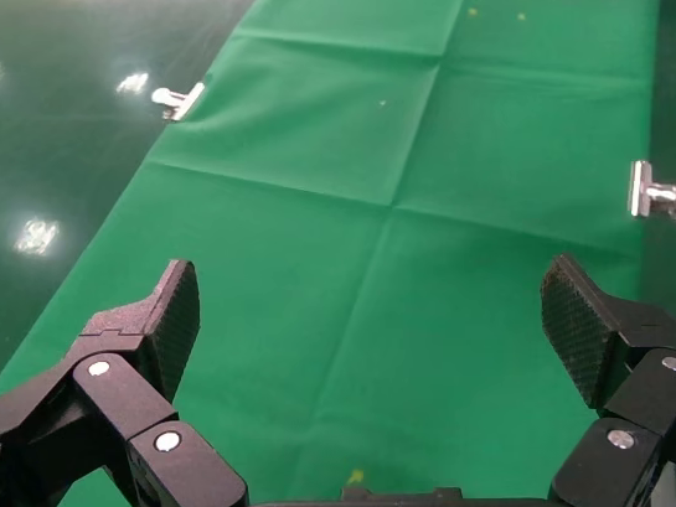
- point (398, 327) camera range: 20.8 inches
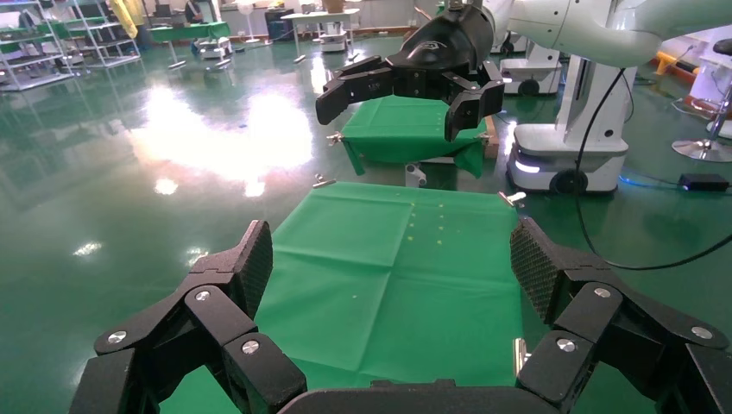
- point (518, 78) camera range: 134.6 inches
